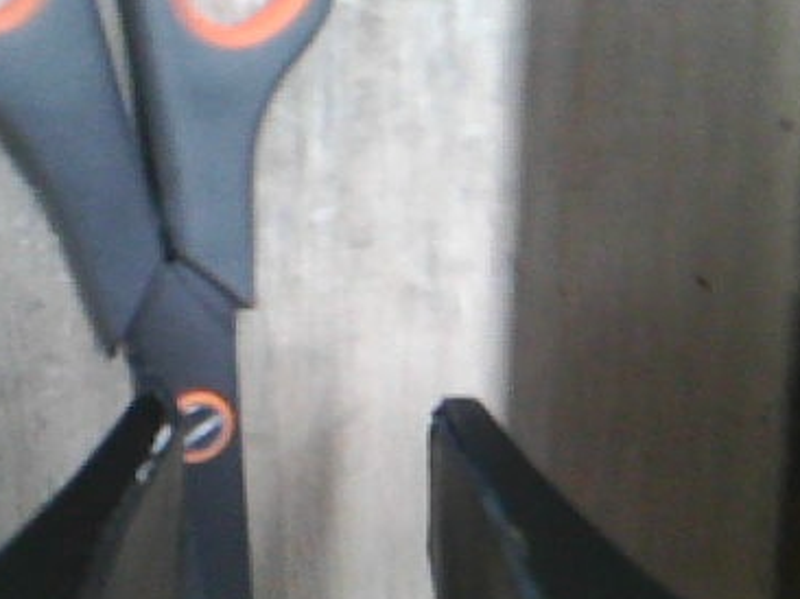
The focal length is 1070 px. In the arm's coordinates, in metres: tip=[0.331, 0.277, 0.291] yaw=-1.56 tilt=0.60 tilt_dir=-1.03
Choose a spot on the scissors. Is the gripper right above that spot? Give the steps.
Scissors: pixel (143, 178)
Where the gripper would land: (166, 381)
Gap right in the picture ≈ -0.003 m
Gap up in the picture ≈ 0.031 m
Picture right, in the arm's axes = (cos(yaw), sin(yaw)) = (cos(-1.56), sin(-1.56)) = (0.011, -1.000)
Picture up, in the arm's axes = (-sin(yaw), cos(yaw)) = (1.000, 0.011)
Move = gap right * picture right + gap up * picture up = -0.003 * (0.011, -1.000) + 0.031 * (1.000, 0.011) = (0.031, 0.003) m
Goal = tip + move = (0.331, 0.277) + (0.031, 0.003) = (0.362, 0.280) m
Length of the move = sqrt(0.031^2 + 0.003^2) = 0.031 m
Lined up (within 0.02 m)? 0.031 >= 0.02, so no
